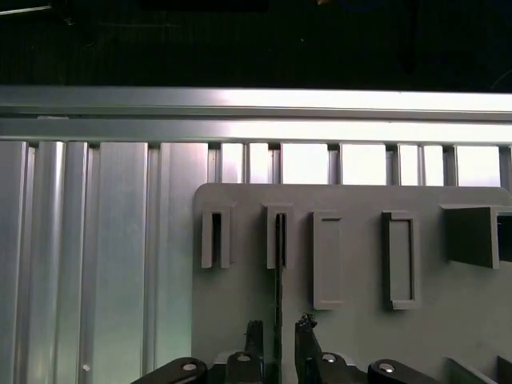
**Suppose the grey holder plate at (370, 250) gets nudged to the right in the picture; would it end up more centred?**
no

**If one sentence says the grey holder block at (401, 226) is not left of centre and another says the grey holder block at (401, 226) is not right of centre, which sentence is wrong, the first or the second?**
the second

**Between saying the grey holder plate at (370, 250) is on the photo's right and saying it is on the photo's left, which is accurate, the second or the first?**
the first

